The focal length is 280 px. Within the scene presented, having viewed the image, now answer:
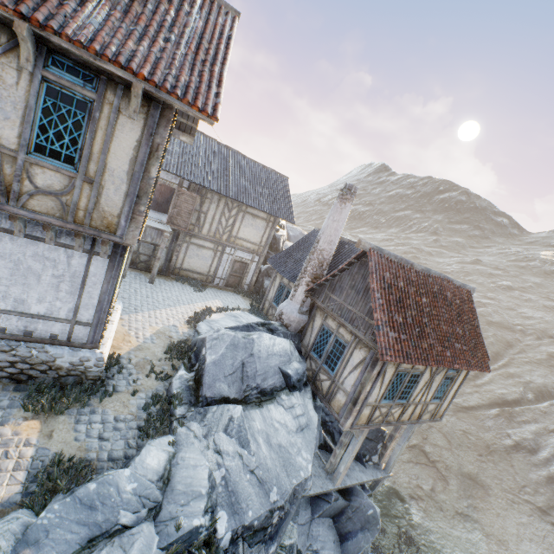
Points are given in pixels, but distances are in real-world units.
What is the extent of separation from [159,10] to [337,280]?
9.13 m

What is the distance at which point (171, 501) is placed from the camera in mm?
5051

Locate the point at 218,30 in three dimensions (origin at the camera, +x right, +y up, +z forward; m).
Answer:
(-1.36, 5.73, 6.45)

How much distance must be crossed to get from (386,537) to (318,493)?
1158 cm

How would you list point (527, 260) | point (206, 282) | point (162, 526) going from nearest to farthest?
point (162, 526) → point (206, 282) → point (527, 260)

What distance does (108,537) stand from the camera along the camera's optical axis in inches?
170

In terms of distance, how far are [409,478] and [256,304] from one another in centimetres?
1791

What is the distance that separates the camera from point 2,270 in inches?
229

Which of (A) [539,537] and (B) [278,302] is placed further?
(A) [539,537]

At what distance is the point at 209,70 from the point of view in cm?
588

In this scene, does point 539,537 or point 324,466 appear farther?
point 539,537

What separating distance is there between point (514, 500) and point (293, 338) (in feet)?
77.7

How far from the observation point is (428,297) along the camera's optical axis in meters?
11.1

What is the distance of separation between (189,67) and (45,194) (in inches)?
147

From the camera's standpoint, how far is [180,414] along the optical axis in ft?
23.6

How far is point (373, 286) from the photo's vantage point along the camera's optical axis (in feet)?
30.3

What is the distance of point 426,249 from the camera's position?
243ft

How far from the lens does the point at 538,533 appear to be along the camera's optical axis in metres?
18.9

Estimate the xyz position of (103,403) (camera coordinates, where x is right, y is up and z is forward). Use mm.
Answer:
(-4256, -3110, 6793)

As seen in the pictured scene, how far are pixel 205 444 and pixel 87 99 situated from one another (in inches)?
296

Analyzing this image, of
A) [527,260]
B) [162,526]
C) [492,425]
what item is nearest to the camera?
[162,526]

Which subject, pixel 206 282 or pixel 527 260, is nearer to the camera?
pixel 206 282

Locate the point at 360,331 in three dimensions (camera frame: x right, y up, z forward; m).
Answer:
(2.88, -1.90, 9.56)
